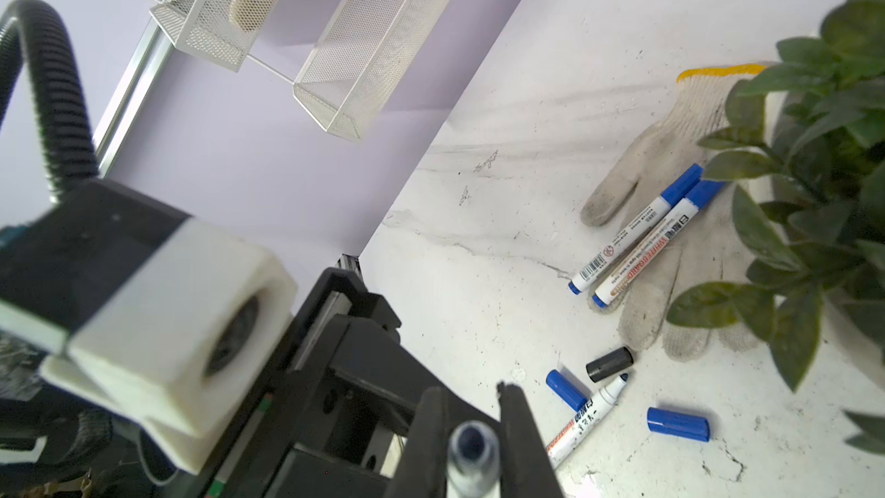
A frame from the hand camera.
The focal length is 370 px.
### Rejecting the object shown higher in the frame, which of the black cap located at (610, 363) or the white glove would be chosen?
The black cap

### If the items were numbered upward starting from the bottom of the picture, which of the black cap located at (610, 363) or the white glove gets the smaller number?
The black cap

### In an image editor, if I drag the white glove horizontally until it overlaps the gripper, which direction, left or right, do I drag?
Left

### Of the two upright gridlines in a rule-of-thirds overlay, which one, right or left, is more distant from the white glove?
Left

